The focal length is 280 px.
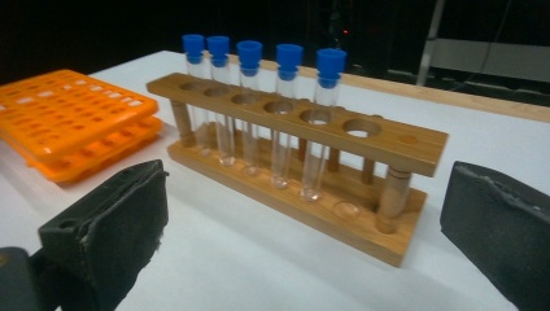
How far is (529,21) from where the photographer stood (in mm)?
1484

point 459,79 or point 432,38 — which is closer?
point 432,38

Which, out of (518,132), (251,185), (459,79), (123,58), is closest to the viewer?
(251,185)

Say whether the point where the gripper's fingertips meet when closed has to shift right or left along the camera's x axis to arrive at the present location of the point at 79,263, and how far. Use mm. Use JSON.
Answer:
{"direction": "left", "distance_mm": 49}

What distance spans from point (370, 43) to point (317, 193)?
6.171 feet

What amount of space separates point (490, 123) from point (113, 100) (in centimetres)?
43.6

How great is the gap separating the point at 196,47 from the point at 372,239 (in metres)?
0.191

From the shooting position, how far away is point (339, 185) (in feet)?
0.761

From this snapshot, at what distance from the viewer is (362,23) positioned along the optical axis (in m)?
1.934

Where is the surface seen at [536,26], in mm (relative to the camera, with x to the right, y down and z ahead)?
(1381, -679, 1483)

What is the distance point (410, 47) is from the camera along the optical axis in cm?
202.8

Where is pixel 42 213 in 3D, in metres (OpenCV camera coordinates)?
(-0.206, 0.052, 0.248)

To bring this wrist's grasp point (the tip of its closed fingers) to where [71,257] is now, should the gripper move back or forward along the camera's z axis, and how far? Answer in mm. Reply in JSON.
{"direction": "back", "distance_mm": 55}

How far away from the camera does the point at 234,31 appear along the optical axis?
5.327 feet

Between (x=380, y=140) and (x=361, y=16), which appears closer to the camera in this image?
(x=380, y=140)

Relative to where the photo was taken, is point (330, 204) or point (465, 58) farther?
point (465, 58)

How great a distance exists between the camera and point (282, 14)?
1.517 m

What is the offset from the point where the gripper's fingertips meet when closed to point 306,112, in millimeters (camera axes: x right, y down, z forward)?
(13, -36, 80)

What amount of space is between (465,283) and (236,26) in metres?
1.679

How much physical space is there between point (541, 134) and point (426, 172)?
264mm

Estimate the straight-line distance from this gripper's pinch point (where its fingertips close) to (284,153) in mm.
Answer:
111

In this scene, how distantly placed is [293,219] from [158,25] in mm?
1381

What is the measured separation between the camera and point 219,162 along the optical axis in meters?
0.269

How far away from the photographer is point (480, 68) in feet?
4.711

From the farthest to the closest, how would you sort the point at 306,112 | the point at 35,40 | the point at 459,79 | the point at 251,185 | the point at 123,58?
the point at 459,79
the point at 123,58
the point at 35,40
the point at 251,185
the point at 306,112

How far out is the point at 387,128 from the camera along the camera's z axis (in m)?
0.165

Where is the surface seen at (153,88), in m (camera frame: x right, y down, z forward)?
(-0.107, -0.059, 0.250)
